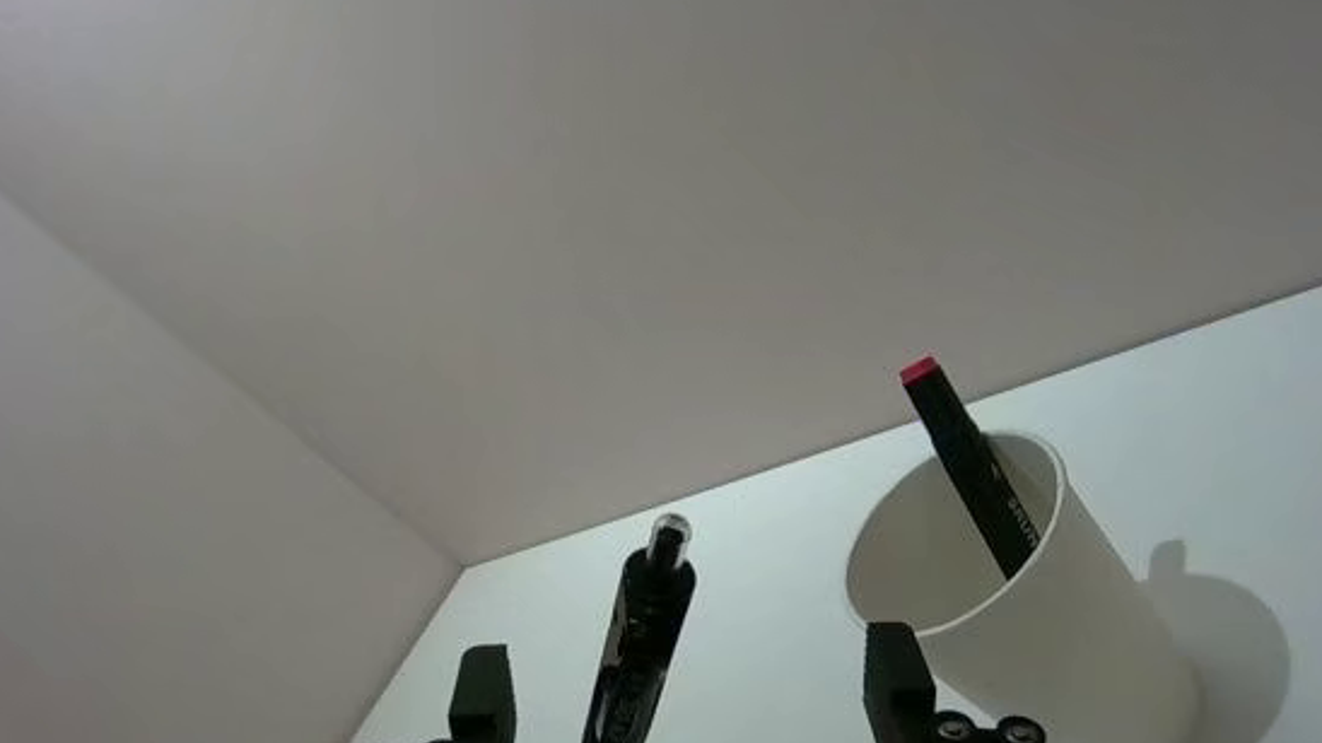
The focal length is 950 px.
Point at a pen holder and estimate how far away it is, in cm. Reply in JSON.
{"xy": [1065, 645], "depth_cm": 29.8}
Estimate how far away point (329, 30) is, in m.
0.579
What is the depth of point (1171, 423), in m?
0.455
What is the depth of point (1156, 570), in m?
0.400
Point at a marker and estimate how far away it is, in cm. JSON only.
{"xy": [630, 662], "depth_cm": 16.5}
